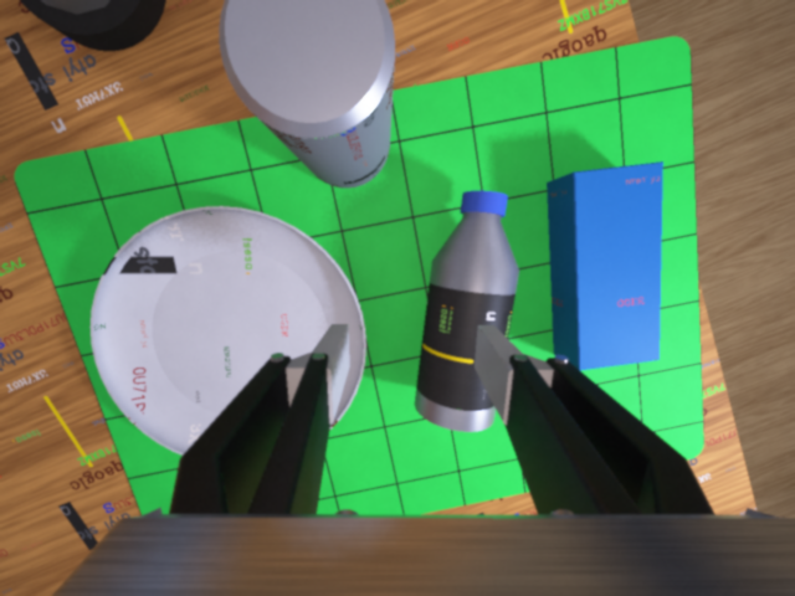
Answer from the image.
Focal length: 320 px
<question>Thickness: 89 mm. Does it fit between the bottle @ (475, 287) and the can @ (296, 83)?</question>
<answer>Nope</answer>
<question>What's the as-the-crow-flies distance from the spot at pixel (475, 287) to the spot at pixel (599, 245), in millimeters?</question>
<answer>98 mm</answer>
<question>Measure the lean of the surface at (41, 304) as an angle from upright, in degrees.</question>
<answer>90°</answer>
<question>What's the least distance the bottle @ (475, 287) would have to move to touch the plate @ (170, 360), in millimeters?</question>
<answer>41 mm</answer>
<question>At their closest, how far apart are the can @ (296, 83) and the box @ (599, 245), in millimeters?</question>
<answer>123 mm</answer>
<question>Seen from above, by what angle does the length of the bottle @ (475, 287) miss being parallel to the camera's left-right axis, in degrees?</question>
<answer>84°</answer>
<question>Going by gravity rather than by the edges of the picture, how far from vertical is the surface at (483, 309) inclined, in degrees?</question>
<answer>87°</answer>
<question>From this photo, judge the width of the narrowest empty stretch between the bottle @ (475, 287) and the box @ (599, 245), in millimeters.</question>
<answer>40 mm</answer>
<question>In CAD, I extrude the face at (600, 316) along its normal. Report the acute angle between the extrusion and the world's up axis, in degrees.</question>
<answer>0°</answer>
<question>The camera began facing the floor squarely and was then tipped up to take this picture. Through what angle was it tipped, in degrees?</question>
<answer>10°</answer>
